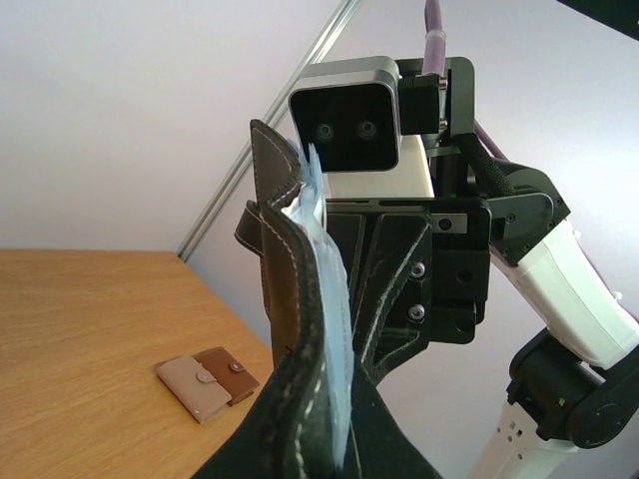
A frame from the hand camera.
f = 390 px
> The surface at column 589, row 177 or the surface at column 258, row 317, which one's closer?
The surface at column 589, row 177
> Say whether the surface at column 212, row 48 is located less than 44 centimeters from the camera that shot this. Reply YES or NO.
NO
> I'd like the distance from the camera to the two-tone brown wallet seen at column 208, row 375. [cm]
63.4 centimeters
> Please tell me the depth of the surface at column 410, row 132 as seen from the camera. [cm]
16.4 centimeters
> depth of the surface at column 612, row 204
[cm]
69.3 centimeters
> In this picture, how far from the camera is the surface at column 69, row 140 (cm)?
60.0 centimeters
